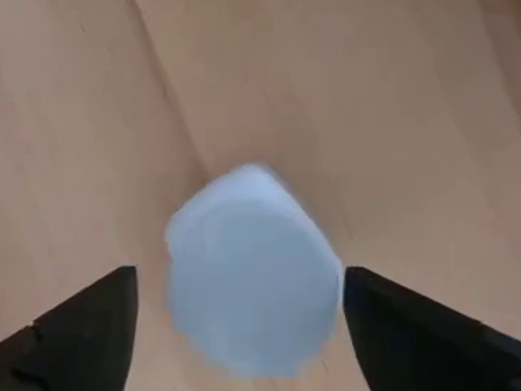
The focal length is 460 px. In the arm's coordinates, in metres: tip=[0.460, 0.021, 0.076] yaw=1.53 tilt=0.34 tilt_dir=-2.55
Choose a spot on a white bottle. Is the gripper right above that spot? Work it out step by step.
White bottle: pixel (254, 275)
Spot straight below the gripper: (245, 281)
Error right in the image ~ 0.003 m
Error up in the image ~ 0.003 m
Image right, in the arm's axes = (cos(yaw), sin(yaw)) = (cos(1.53), sin(1.53)) = (0.041, 0.999)
Image up, in the arm's axes = (-sin(yaw), cos(yaw)) = (-0.999, 0.041)
Move = error right * image right + error up * image up = 0.003 * (0.041, 0.999) + 0.003 * (-0.999, 0.041) = (-0.003, 0.003) m
Target = tip + move = (0.460, 0.021) + (-0.003, 0.003) = (0.457, 0.024) m
Distance to move = sqrt((-0.003)**2 + 0.003**2) = 0.004 m
Lined up (within 0.02 m)? 0.004 < 0.02, so yes
